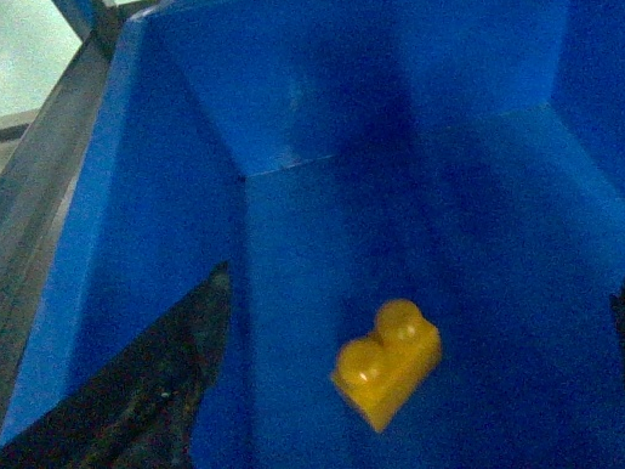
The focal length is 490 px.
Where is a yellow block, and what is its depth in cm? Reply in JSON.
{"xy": [386, 362], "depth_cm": 27.4}
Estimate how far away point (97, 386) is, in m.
0.07
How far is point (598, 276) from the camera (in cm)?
34.5
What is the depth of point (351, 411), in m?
0.30
